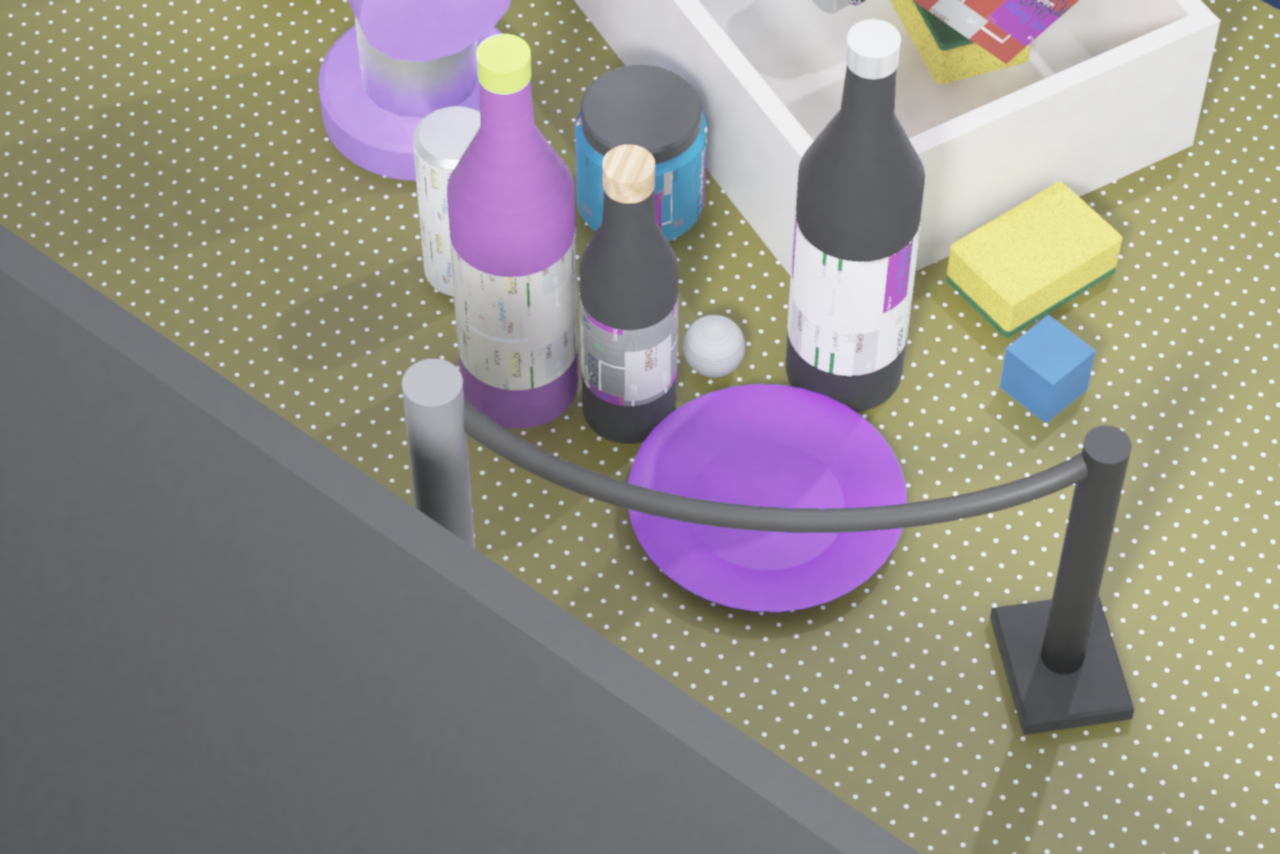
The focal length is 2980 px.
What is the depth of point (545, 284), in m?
1.79
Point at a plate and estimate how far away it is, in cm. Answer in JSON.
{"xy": [769, 469], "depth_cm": 187.1}
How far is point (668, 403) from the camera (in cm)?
187.5
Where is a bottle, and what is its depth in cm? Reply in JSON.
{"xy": [513, 253], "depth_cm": 175.7}
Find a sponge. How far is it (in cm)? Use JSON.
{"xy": [1033, 259], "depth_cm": 193.1}
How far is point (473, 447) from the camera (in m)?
1.89
